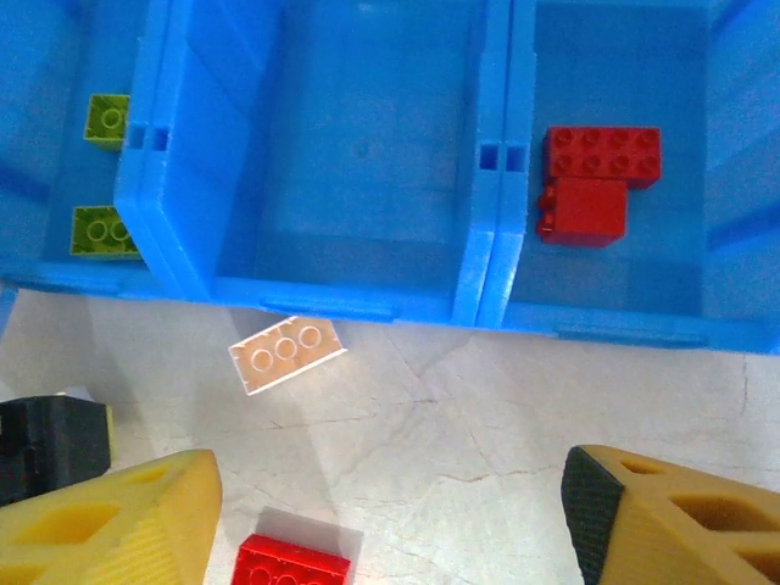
In the gripper's forward direction, the gap from the tips to the small red lego at (580, 151) measures twenty-two centimetres.
The forward offset of the lime green lego at (106, 116) from the gripper's fingertips along the gripper's axis is twenty-six centimetres.
The alignment correction needed for the small red lego at (580, 151) in the gripper's frame is eleven centimetres right and two centimetres up.
Relative to the end effector, the lime green lego at (106, 116) falls on the left.
